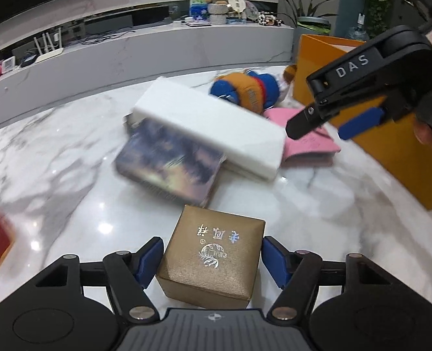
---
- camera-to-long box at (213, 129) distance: 226 millimetres.
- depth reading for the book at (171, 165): 206 millimetres.
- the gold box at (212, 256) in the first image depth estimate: 126 millimetres.
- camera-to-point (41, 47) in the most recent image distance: 1147 millimetres.
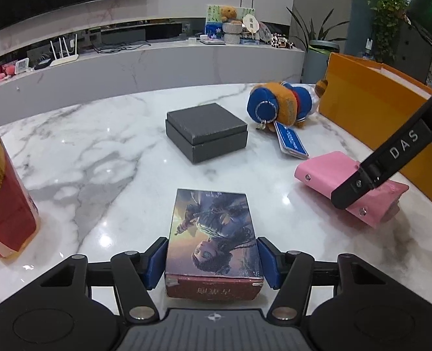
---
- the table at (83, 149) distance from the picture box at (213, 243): 233 millimetres.
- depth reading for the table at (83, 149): 277 millimetres.
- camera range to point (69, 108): 380 millimetres.
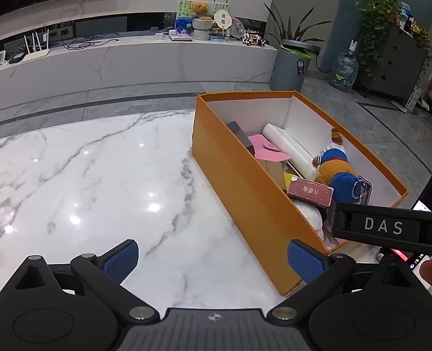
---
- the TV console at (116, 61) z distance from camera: 1347 millimetres.
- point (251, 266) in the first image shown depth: 123 millimetres.
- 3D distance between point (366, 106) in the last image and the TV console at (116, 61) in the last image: 2246 millimetres.
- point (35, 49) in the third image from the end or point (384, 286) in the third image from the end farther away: Point (35, 49) in the third image from the end.
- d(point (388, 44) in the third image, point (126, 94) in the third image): 2562 millimetres.
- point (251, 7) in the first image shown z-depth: 1542 millimetres.
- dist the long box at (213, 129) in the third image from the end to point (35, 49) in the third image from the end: 1725 millimetres.
